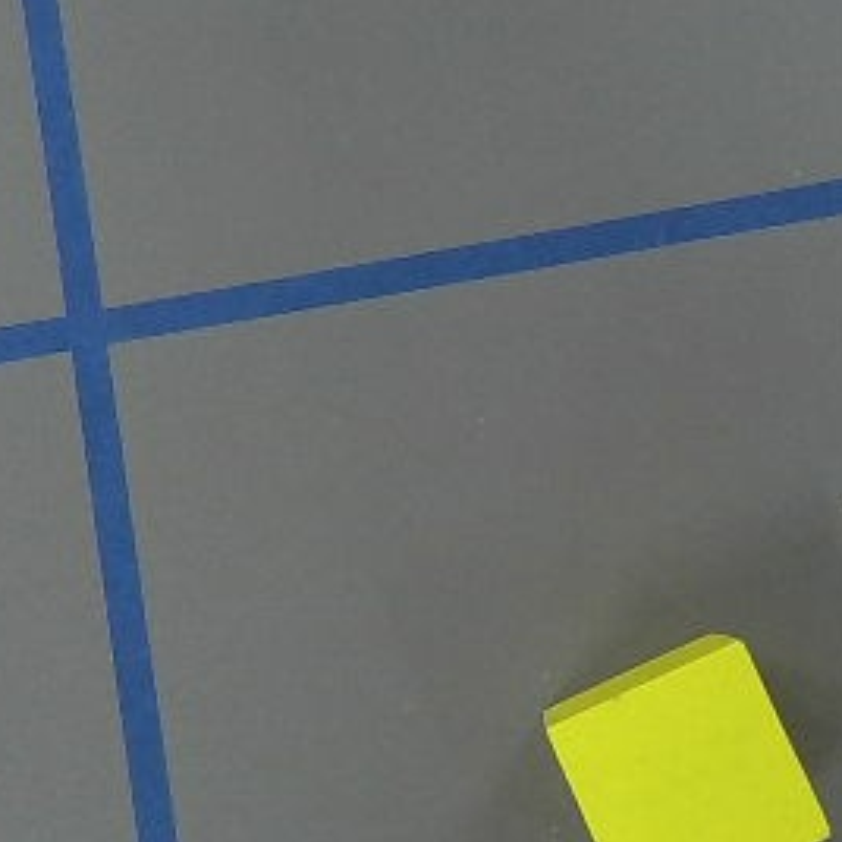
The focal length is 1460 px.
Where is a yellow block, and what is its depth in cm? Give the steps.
Location: (680, 761)
Opposite edges: (587, 819), (784, 729)
Span in the image = √((784 - 587)² + (819 - 729)²) = 217 px
Actual span ≈ 5.0 cm
Depth = focal length × actual span / span in the image = 1460 × 5.0 / 217 = 33.6 cm
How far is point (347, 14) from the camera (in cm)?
40.9
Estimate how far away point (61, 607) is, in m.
0.390
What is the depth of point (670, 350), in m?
0.397
